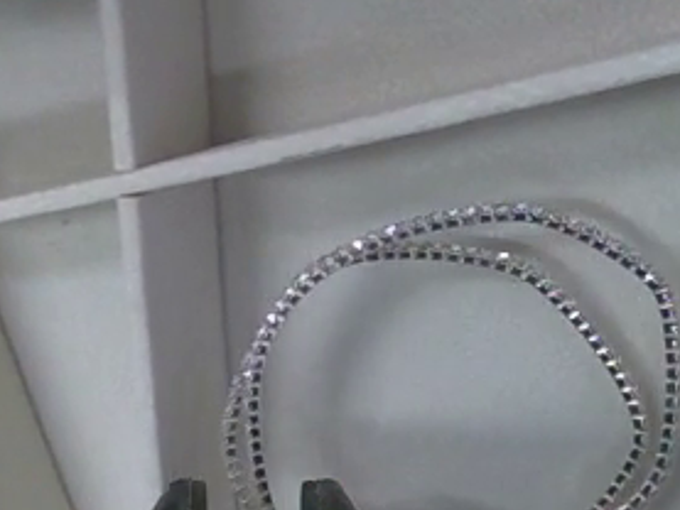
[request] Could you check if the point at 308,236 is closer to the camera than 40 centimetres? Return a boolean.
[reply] True
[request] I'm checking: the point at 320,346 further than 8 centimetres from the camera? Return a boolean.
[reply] True
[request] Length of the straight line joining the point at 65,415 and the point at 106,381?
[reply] 1 centimetre
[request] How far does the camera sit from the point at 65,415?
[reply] 18 centimetres
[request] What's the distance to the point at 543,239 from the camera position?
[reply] 15 centimetres
